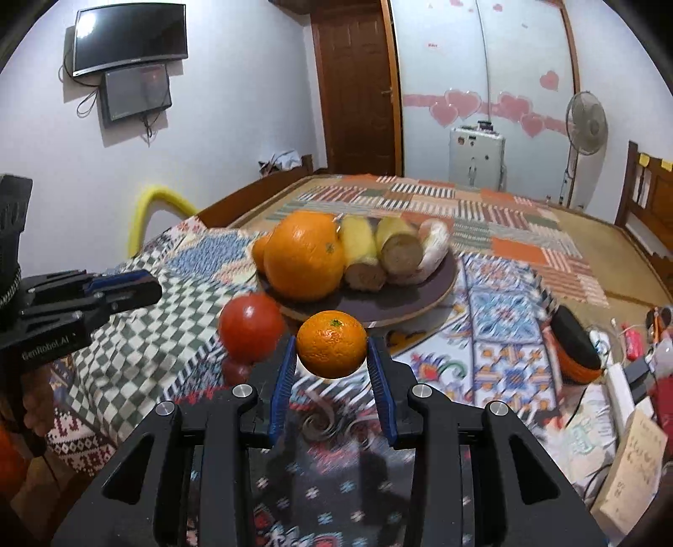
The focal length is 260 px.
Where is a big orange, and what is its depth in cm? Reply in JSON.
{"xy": [302, 251], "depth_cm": 18.7}
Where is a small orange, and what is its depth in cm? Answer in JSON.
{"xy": [332, 338], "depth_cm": 10.9}
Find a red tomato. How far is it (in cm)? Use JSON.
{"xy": [251, 327], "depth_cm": 16.1}
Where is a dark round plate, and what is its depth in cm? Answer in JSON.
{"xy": [396, 304], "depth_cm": 20.4}
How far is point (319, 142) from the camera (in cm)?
267.8
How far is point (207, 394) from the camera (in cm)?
16.0
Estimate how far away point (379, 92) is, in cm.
207.7
